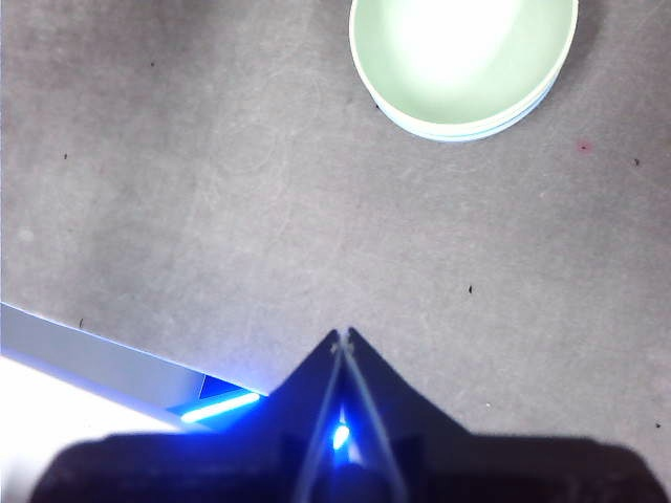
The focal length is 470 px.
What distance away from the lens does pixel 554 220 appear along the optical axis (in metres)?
0.353

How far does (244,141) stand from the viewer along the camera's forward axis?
41.2 cm

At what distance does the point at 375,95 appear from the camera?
303 mm

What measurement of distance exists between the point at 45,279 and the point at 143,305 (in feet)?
0.353

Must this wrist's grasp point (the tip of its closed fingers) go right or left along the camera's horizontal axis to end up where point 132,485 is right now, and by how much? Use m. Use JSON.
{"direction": "left", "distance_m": 0.023}

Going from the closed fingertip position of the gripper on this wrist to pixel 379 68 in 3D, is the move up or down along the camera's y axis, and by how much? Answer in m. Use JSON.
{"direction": "up", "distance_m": 0.151}

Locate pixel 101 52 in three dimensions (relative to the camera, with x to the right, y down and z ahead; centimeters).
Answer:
(-23.0, -18.7, 45.1)

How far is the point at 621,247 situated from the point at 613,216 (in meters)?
0.023

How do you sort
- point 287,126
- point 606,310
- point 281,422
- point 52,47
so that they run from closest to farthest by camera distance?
point 281,422 → point 606,310 → point 287,126 → point 52,47

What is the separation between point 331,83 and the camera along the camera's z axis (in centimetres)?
39.8

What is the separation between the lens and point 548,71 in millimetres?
284

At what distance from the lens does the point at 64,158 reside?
45.4 centimetres

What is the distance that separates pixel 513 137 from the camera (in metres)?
0.362

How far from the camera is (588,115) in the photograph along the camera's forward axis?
1.152 feet

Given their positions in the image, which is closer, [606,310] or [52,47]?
[606,310]

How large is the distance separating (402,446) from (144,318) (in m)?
0.403

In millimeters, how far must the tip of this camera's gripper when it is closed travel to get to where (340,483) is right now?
52

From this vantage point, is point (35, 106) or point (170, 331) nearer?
point (170, 331)

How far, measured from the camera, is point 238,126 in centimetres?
41.5

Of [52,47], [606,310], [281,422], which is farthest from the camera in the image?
[52,47]

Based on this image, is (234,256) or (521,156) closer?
(521,156)

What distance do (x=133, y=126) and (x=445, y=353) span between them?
342 mm

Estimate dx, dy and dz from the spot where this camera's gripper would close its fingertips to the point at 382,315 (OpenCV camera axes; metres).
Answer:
(0.031, 0.027, 0.245)

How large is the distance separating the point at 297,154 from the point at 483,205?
6.27 inches

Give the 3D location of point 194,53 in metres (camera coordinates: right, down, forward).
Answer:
(-0.135, -0.177, 0.428)

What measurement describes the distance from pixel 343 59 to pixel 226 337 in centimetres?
25.6

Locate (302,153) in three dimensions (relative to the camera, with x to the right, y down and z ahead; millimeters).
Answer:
(-35, -82, 401)
